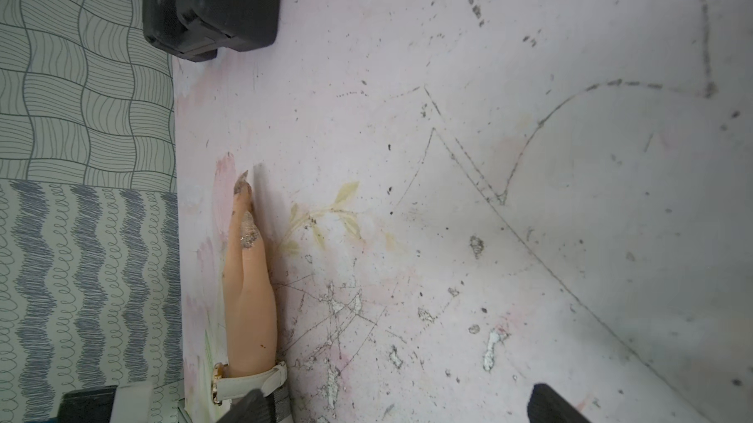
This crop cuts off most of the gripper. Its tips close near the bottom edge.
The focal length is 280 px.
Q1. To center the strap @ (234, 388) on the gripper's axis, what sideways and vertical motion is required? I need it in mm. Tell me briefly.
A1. It's 134 mm left and 114 mm down.

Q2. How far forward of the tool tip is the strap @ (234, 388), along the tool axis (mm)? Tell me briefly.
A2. About 92 mm.

